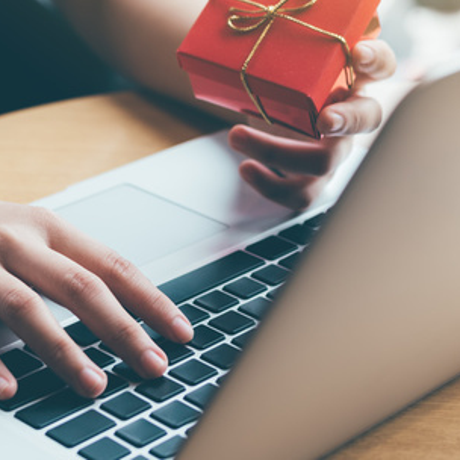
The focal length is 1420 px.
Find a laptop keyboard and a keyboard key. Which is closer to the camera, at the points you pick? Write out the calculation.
Laptop keyboard: pixel (188, 374), depth ≈ 72.0 cm
Keyboard key: pixel (209, 276), depth ≈ 81.1 cm
Depths: 72.0 < 81.1
Closer to the camera: laptop keyboard
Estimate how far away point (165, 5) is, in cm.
108.6
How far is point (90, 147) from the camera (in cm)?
101.9
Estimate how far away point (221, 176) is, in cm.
94.4
